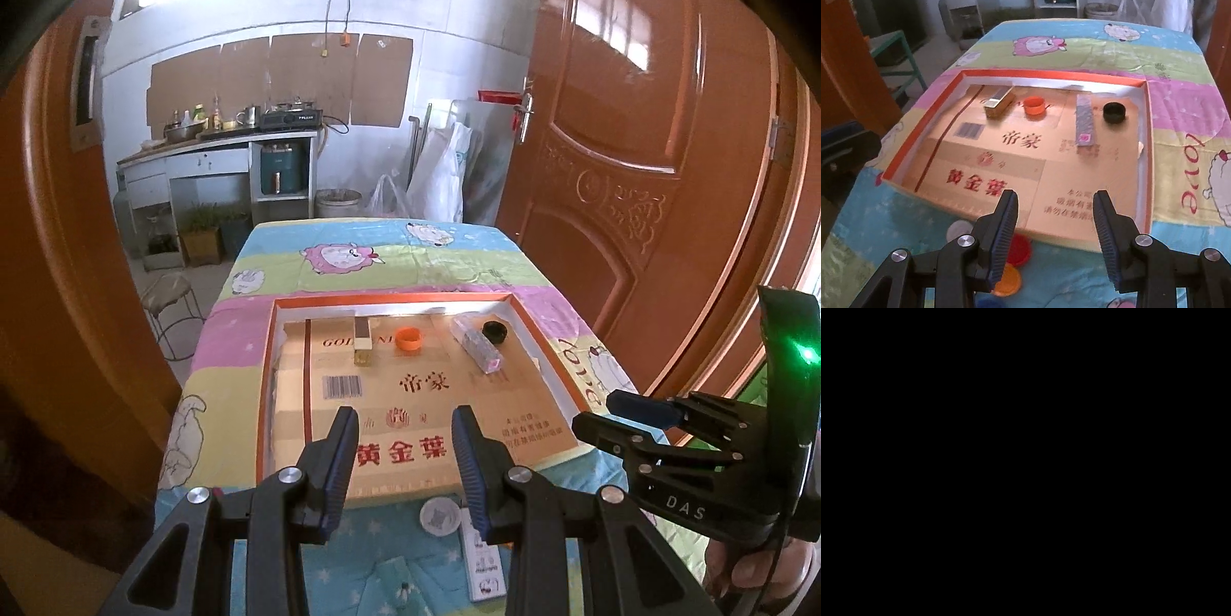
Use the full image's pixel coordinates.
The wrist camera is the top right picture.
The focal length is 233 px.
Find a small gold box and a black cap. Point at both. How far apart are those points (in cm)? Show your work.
Small gold box: pixel (998, 103), depth ≈ 30.7 cm
Black cap: pixel (1114, 112), depth ≈ 28.9 cm
Offset across the image ≈ 15.3 cm
Depth offset = 30.7 - 28.9 = 1.8 cm
Distance = √(offset across the image² + depth offset²) = √(15.3² + 1.8²) = 15.4 cm
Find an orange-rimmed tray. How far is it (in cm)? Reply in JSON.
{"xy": [925, 121], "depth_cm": 29.6}
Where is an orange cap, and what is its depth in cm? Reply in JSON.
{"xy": [1034, 105], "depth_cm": 31.9}
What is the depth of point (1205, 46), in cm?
114.6
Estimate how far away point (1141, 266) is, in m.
0.068
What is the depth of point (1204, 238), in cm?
18.1
